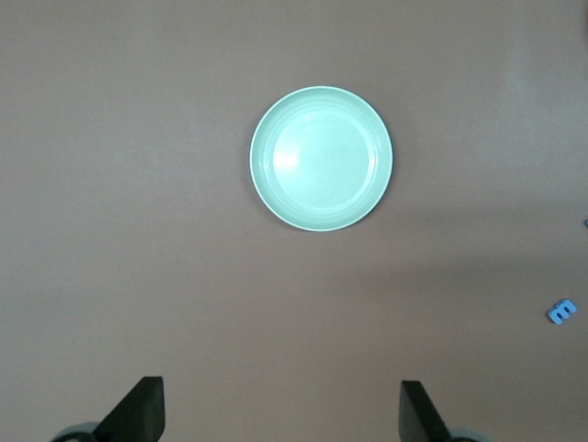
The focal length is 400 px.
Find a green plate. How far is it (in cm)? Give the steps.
Pixel: (321, 148)
Edge pixels: (304, 89), (338, 228)
Size in pixels = √((338 - 304)² + (228 - 89)²) = 143 px
Real size ≈ 19.8 cm
Distance from the camera = focal length × real size / size in pixels = 400 × 19.8 / 143 = 55.4 cm
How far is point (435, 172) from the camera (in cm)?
58.3
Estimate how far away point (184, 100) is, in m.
0.58
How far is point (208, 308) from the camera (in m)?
0.63
